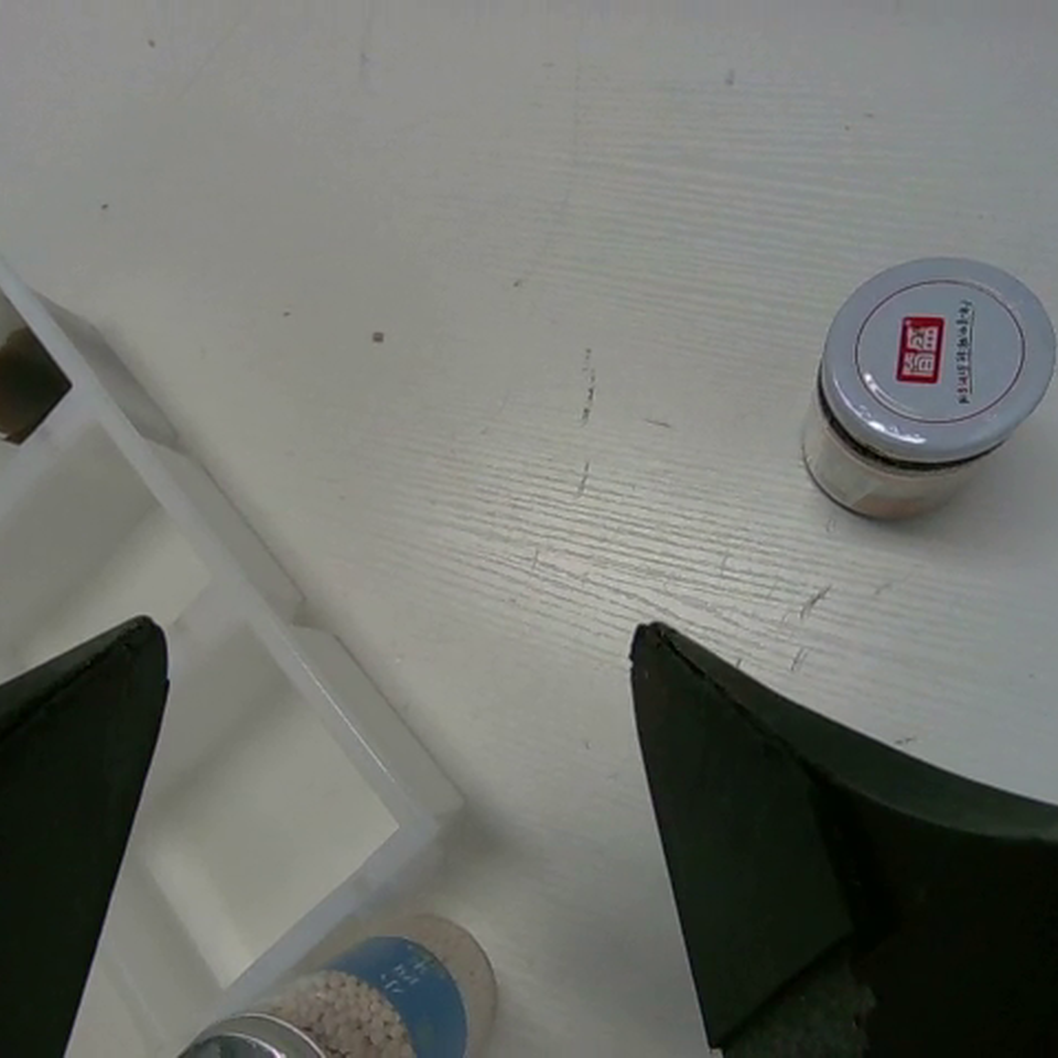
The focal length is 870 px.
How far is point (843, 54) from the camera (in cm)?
37.5
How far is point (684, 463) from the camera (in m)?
0.37
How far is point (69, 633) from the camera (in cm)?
45.5
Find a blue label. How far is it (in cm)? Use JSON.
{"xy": [397, 968], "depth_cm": 30.2}
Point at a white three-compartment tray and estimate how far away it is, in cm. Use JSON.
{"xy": [294, 799], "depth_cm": 39.6}
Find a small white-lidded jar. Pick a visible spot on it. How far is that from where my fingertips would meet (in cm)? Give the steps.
Where the fingertips would meet: at (398, 638), depth ≈ 14.9 cm
Small white-lidded jar: at (942, 351), depth ≈ 25.3 cm
Ahead = object depth − fingertip depth = 25.3 − 14.9 = 10.4 cm
Right of the fingertips ≈ 15.6 cm
Down from the fingertips ≈ -7.3 cm
Distance = √(ahead² + right² + down²) = √(10.4² + 15.6² + (-7.3)²) = 20.1 cm
